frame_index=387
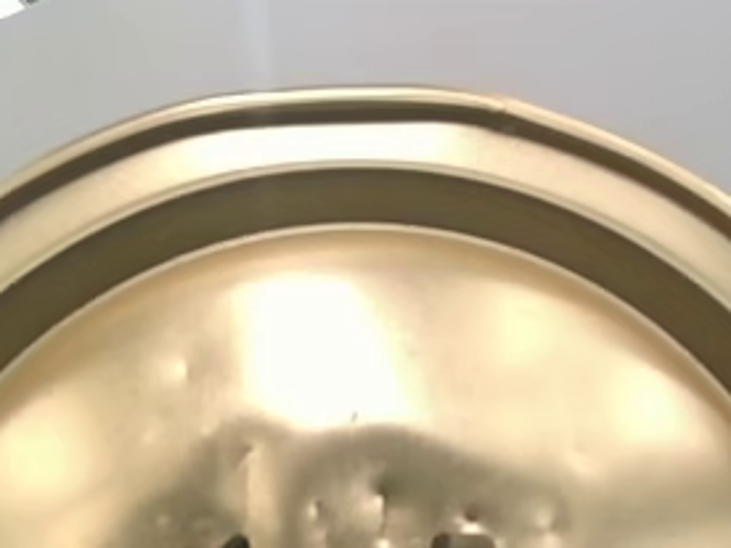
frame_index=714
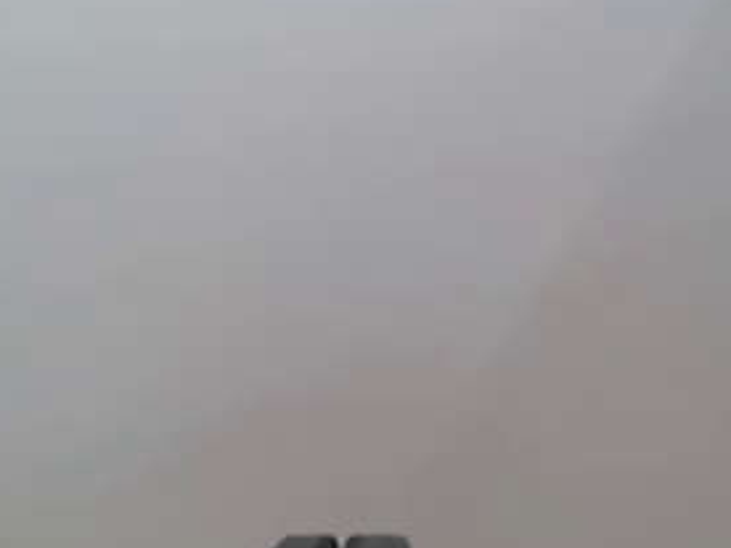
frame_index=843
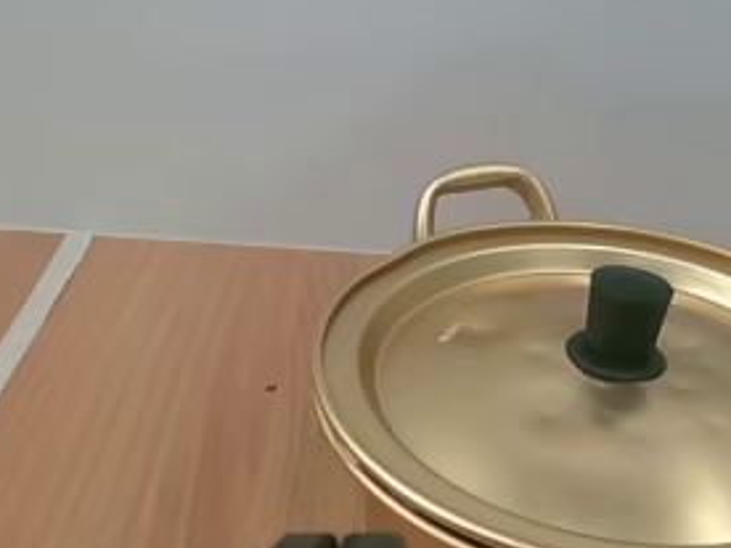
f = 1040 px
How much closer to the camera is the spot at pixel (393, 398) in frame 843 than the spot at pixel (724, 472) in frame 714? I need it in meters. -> 0.445 m.
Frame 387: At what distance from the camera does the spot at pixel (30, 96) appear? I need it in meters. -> ~0.359 m.
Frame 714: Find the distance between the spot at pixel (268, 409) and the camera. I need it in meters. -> ~0.596 m.
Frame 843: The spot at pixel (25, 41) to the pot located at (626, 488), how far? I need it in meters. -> ~0.336 m.
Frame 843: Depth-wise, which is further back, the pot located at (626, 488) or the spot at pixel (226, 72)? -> The spot at pixel (226, 72).
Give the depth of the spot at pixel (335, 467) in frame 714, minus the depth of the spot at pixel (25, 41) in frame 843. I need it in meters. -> 0.159 m.
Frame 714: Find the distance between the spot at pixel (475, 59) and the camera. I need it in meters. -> ~0.611 m.
